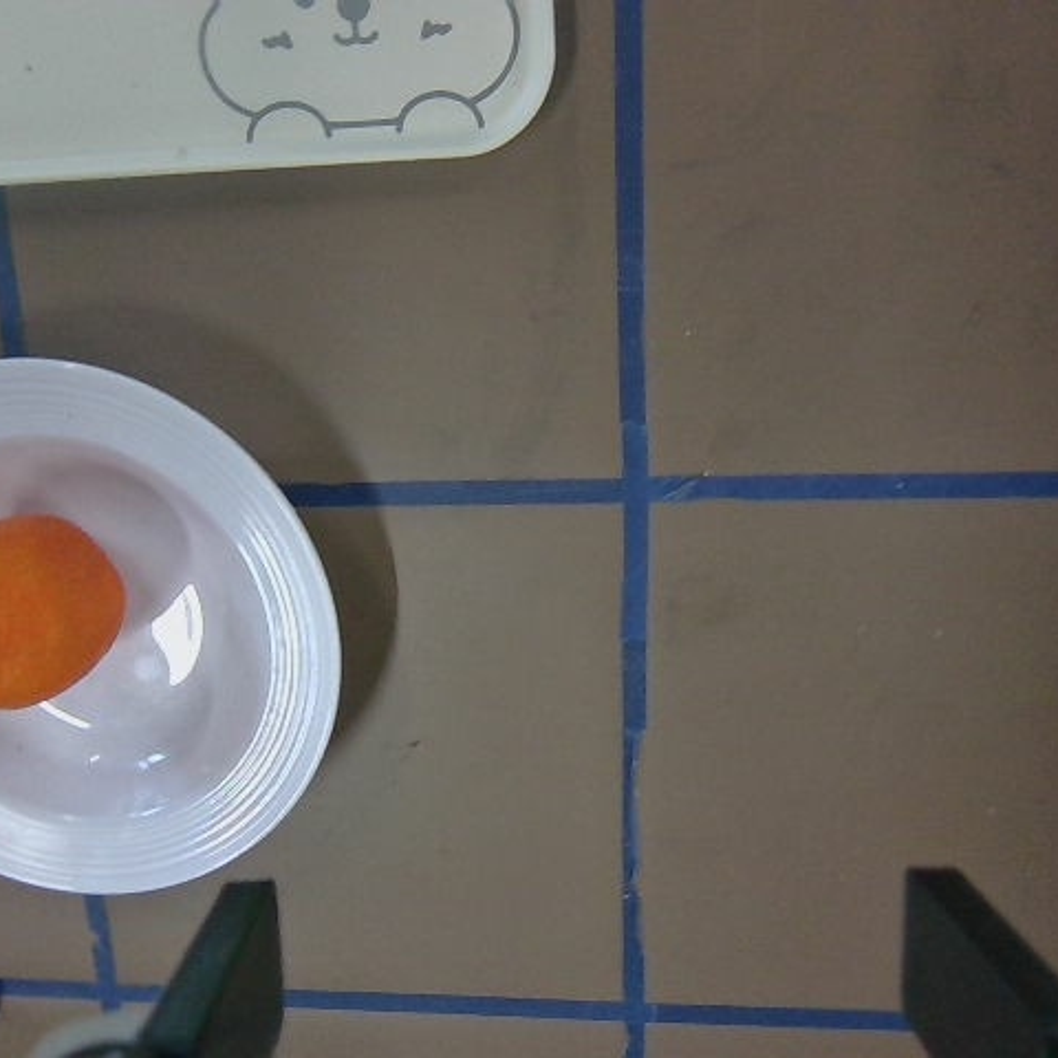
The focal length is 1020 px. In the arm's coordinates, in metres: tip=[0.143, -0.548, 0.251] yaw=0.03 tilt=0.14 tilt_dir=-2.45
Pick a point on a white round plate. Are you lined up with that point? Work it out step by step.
White round plate: pixel (131, 783)
Going straight down, the gripper lands at: (609, 563)
Error right in the picture ≈ -0.202 m
Error up in the picture ≈ -0.094 m
Picture right, in the arm's axes = (cos(yaw), sin(yaw)) = (cos(0.03), sin(0.03)) = (1.000, 0.030)
Picture up, in the arm's axes = (-sin(yaw), cos(yaw)) = (-0.030, 1.000)
Move = error right × picture right + error up × picture up = -0.202 × (1.000, 0.030) + (-0.094) × (-0.030, 1.000) = (-0.199, -0.100) m
New position = tip + move = (0.143, -0.548) + (-0.199, -0.100) = (-0.056, -0.648) m
Length of the move = √((-0.199)² + (-0.100)²) = 0.223 m
Lined up (within 0.02 m)? 0.223 ≥ 0.02, so no
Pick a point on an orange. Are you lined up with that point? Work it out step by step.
Orange: pixel (16, 605)
Going straight down, the gripper lands at: (609, 563)
Error right in the picture ≈ -0.208 m
Error up in the picture ≈ -0.001 m
Picture right, in the arm's axes = (cos(yaw), sin(yaw)) = (cos(0.03), sin(0.03)) = (1.000, 0.030)
Picture up, in the arm's axes = (-sin(yaw), cos(yaw)) = (-0.030, 1.000)
Move = error right × picture right + error up × picture up = -0.208 × (1.000, 0.030) + (-0.001) × (-0.030, 1.000) = (-0.208, -0.007) m
New position = tip + move = (0.143, -0.548) + (-0.208, -0.007) = (-0.065, -0.555) m
Length of the move = √((-0.208)² + (-0.007)²) = 0.208 m
Lined up (within 0.02 m)? 0.208 ≥ 0.02, so no
